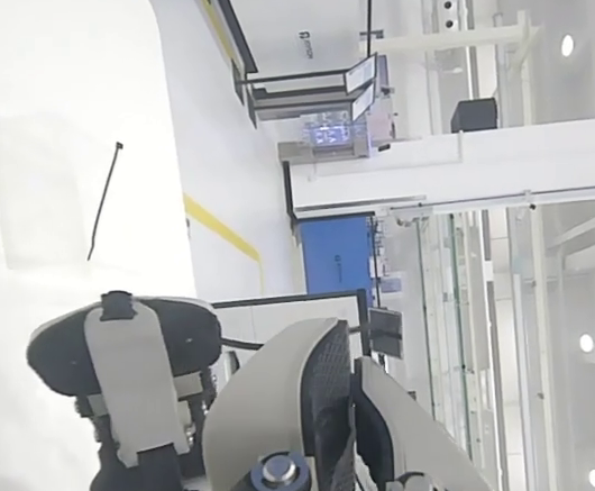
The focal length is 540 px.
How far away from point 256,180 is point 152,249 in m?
3.03

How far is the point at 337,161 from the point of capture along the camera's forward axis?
4.11m

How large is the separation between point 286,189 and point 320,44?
44.16 inches

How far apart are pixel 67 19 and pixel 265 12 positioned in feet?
9.71

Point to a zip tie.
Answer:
(103, 197)

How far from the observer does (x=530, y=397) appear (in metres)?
4.86

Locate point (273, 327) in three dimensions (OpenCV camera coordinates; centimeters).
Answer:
(-5.4, 19.0, 115.2)

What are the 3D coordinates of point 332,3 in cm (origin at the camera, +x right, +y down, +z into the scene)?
(22.1, -130.6, 317.5)

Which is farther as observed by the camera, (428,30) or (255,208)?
(428,30)

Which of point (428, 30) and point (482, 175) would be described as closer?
point (482, 175)

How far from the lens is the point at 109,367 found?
15.7cm

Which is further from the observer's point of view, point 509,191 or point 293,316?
point 509,191

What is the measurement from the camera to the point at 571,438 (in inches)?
177.97

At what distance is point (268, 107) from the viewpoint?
3.70 metres

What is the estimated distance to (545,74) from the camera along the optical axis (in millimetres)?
4758

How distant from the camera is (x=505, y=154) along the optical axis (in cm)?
383.6

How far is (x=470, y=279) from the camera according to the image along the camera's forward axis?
5.33 m

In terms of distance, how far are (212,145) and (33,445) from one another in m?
2.50
